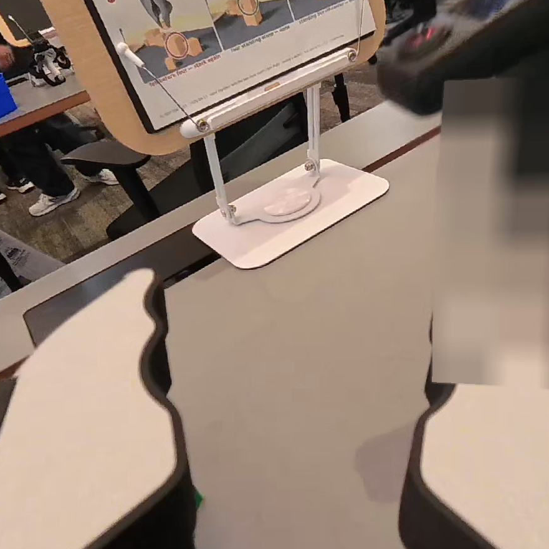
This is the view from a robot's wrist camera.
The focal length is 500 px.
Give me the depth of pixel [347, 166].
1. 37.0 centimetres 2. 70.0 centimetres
2
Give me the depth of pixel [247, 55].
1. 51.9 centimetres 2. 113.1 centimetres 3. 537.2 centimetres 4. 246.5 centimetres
1
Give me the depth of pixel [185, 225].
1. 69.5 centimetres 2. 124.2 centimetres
1
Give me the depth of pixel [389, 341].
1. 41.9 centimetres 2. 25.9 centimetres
1
